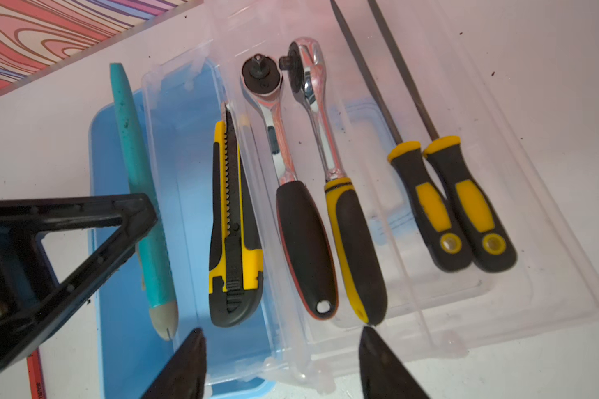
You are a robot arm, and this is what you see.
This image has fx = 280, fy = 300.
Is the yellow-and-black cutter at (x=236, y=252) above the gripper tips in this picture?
yes

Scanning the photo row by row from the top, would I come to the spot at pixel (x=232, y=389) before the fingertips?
no

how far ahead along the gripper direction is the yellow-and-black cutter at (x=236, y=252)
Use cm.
8.6

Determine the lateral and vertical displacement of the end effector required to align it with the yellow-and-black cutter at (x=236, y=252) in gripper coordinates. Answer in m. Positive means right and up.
(-0.026, -0.034)

